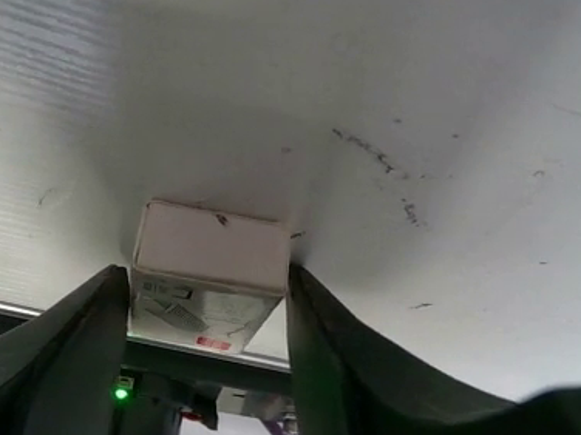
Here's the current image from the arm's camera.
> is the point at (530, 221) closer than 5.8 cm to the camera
nope
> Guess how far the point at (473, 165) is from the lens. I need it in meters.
0.100
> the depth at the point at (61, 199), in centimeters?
12.3
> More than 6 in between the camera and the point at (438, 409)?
nope
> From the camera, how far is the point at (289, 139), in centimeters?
9.7
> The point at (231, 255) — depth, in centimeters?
12.3
